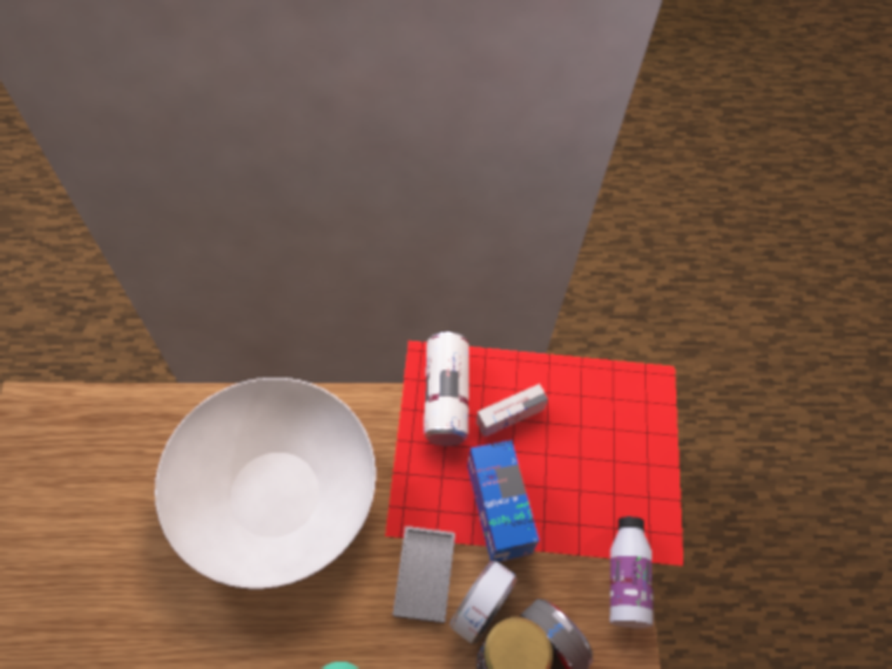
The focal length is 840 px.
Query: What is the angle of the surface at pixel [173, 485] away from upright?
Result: about 38 deg
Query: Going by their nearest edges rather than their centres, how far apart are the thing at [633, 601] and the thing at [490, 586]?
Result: about 0.108 m
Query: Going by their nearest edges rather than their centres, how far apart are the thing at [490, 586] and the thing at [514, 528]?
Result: about 0.008 m
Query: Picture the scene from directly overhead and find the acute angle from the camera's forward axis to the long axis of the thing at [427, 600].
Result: about 2 deg
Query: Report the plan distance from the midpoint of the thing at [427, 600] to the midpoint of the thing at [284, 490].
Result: about 0.202 m
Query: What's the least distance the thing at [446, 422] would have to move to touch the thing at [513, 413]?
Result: about 0.011 m
